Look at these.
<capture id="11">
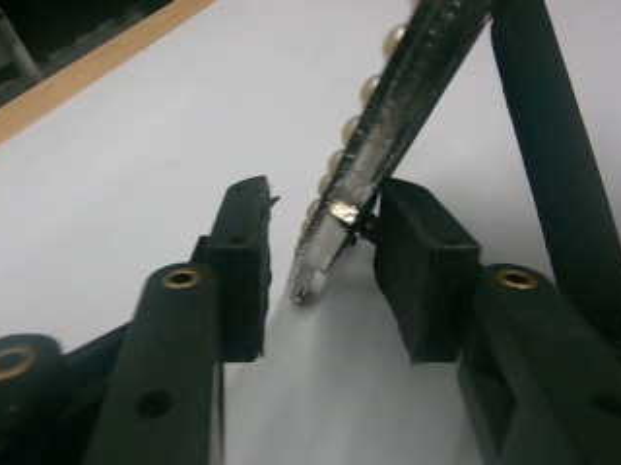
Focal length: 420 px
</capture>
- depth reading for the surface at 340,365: 15.7 centimetres
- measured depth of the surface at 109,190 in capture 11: 24.2 centimetres
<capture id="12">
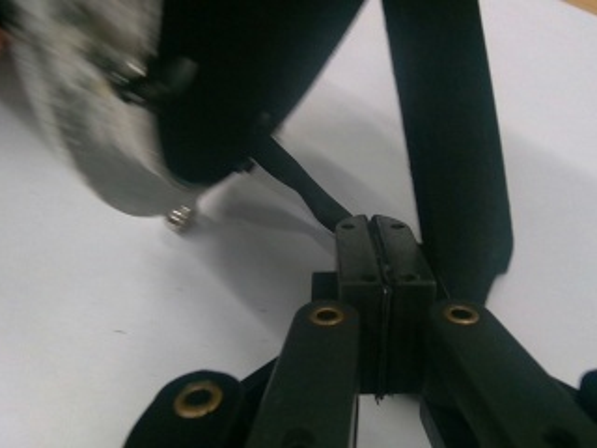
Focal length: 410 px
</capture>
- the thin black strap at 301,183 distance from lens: 16.2 centimetres
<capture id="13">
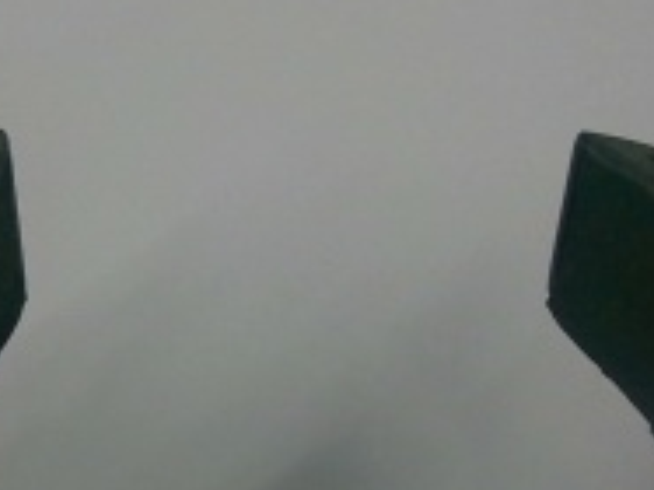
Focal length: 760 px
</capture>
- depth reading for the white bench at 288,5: 21.5 centimetres
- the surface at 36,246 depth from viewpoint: 16.2 centimetres
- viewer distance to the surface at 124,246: 16.2 centimetres
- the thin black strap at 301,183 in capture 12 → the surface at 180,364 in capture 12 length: 7.8 centimetres
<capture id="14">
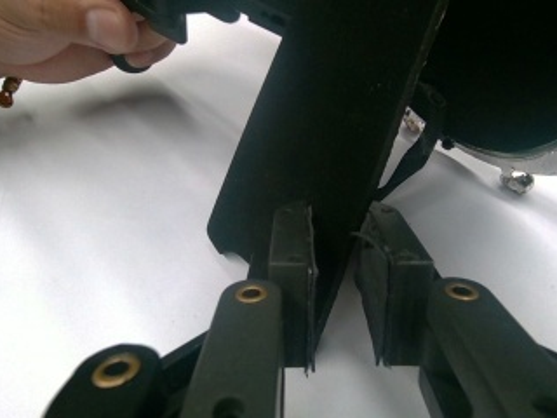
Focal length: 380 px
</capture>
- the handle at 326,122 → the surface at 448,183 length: 9.1 centimetres
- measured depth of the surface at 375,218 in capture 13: 16.6 centimetres
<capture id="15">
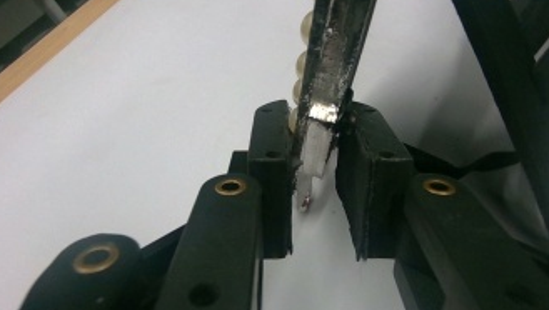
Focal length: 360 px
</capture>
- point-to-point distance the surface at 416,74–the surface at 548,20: 7.2 centimetres
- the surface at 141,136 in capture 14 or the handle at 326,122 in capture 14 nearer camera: The handle at 326,122 in capture 14
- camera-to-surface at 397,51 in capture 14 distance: 8.3 centimetres
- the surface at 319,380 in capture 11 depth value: 15.4 centimetres
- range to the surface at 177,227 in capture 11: 21.5 centimetres
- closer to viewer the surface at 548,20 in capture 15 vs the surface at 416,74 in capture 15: The surface at 548,20 in capture 15
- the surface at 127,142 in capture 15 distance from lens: 22.9 centimetres
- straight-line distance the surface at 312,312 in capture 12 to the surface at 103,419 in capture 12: 7.7 centimetres
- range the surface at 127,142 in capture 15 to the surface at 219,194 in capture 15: 17.3 centimetres
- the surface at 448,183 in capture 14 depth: 16.1 centimetres
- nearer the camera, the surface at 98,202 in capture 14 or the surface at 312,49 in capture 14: The surface at 312,49 in capture 14
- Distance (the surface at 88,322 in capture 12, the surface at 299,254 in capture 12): 6.9 centimetres
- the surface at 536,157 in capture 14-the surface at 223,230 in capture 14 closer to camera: The surface at 536,157 in capture 14
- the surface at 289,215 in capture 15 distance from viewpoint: 8.7 centimetres
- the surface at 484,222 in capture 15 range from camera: 6.5 centimetres
